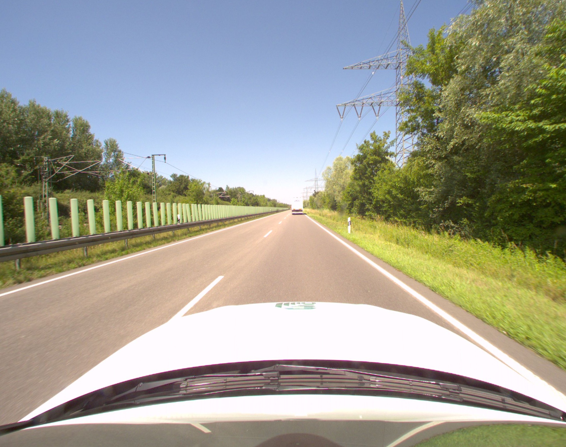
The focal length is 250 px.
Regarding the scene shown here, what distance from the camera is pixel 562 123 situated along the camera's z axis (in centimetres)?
613

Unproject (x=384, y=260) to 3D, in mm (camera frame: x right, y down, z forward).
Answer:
(2873, 1034, 7049)

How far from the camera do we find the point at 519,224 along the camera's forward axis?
27.8 feet

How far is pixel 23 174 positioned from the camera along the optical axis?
10.4 meters

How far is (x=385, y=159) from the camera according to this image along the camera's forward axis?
28597mm

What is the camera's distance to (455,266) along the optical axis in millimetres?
6555

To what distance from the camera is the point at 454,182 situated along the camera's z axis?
10.6 m

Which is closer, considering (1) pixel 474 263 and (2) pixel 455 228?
(1) pixel 474 263

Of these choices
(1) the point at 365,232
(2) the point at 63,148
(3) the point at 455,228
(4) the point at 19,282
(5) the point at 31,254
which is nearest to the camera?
(4) the point at 19,282

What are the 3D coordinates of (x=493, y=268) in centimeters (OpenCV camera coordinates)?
(472, 98, 549)

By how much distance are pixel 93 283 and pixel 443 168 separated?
542 inches

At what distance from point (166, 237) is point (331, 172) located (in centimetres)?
3505

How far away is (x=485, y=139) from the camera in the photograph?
24.7 feet

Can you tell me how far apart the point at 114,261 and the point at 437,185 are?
14.2 m

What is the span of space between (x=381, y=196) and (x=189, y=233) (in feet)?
45.2

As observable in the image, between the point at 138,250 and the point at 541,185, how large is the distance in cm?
1355

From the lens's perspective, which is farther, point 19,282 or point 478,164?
point 478,164

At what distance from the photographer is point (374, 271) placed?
5950mm

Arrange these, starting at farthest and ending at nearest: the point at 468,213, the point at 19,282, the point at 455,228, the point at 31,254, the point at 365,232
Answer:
the point at 365,232 > the point at 455,228 > the point at 468,213 > the point at 31,254 > the point at 19,282

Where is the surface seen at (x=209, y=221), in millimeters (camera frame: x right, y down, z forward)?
(-5664, -185, 19727)

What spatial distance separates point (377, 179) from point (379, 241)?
11620mm

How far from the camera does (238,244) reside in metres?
11.0

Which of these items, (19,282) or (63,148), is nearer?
(19,282)
